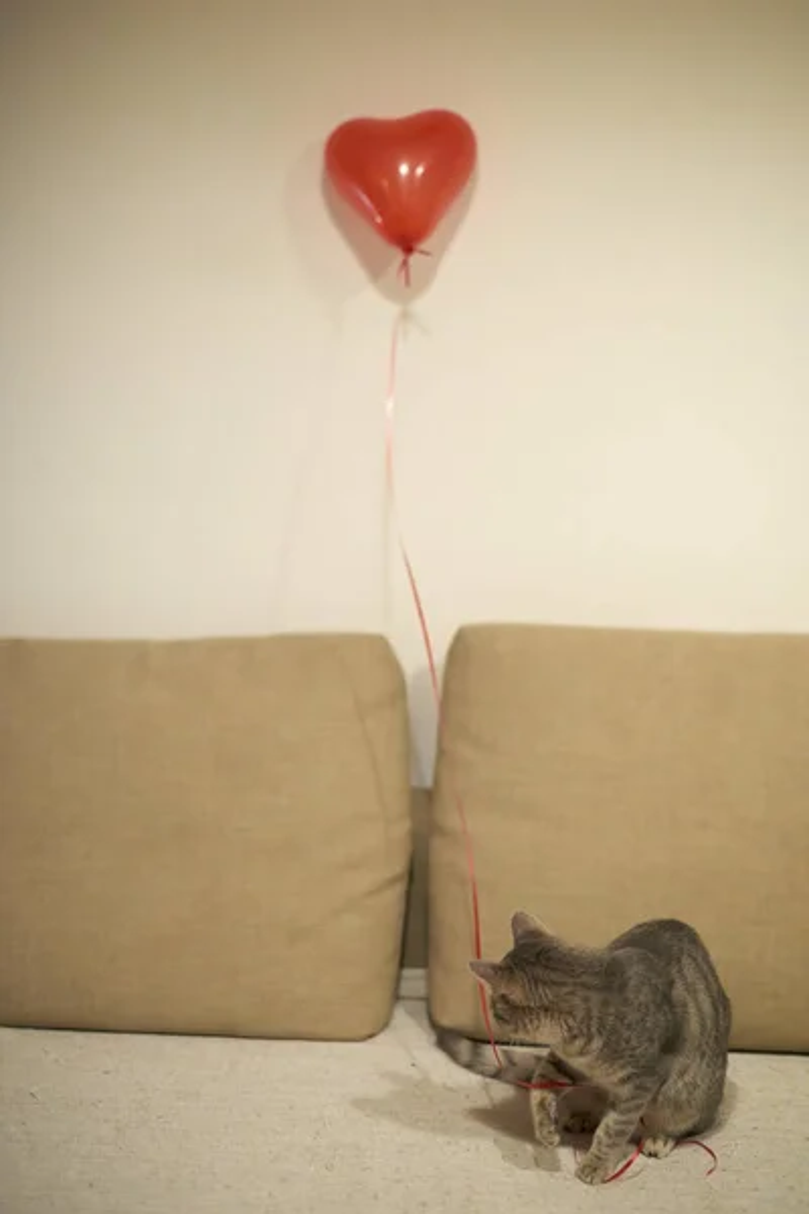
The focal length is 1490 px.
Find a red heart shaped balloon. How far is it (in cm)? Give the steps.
Position in the image: (403, 170)
Edges: (334, 185), (474, 156)
Span in the image = √((474 − 334)² + (185 − 156)²) = 143 px
Actual span ≈ 19.6 cm
Distance from the camera = focal length × actual span / span in the image = 1490 × 19.6 / 143 = 204.2 cm
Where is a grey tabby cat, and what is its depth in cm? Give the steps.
Position in the image: (611, 1032)
Edges: (470, 964), (723, 1087)
Span in the image = √((723 − 470)² + (1087 − 964)²) = 281 px
Actual span ≈ 32.1 cm
Distance from the camera = focal length × actual span / span in the image = 1490 × 32.1 / 281 = 170.2 cm
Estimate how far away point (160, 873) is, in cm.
201.2
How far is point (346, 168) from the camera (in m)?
2.075
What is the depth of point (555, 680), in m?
2.019
